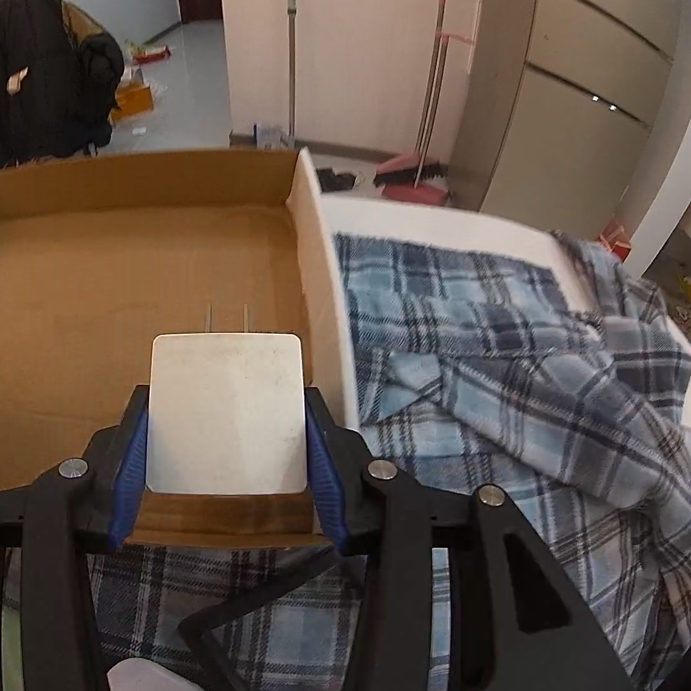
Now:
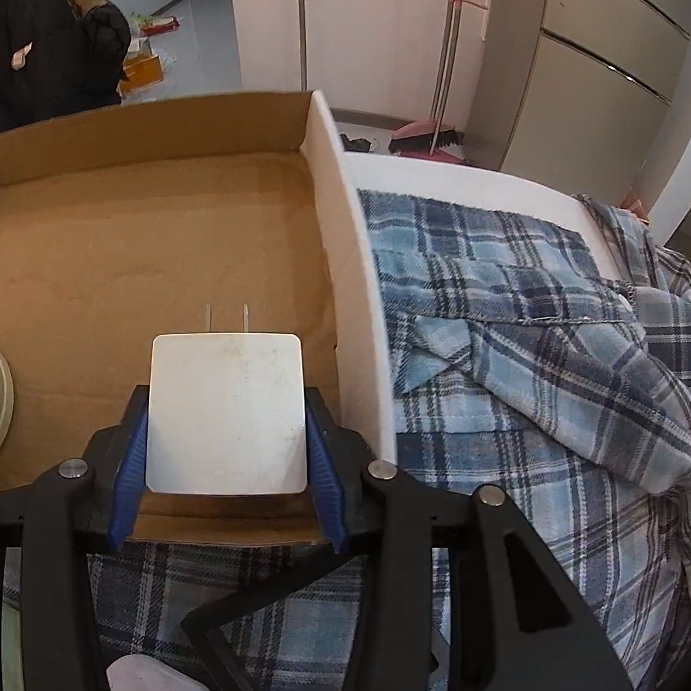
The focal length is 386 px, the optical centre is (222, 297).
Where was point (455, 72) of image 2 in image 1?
[440, 105]
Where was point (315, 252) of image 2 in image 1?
[299, 294]
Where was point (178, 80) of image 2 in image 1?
[167, 111]
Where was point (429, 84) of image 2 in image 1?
[415, 117]
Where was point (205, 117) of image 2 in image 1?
[200, 165]
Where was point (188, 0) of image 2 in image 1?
[181, 29]
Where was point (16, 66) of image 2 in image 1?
[11, 90]
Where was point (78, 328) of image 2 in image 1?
[80, 360]
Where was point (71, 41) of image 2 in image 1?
[65, 68]
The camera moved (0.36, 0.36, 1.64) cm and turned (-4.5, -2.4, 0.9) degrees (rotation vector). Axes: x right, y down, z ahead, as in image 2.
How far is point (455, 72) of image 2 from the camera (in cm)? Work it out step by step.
In image 1: (440, 105)
Lens distortion: too large to triangulate
Estimated depth ≈ 104.1 cm
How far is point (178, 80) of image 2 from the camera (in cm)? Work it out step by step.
In image 1: (167, 111)
Lens distortion: too large to triangulate
Estimated depth ≈ 183.6 cm
